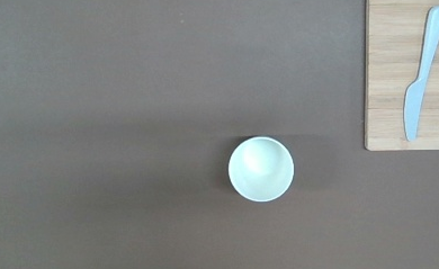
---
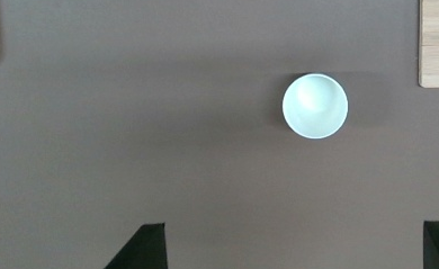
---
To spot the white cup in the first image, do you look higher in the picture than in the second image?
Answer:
no
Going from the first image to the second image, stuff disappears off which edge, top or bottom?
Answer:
top
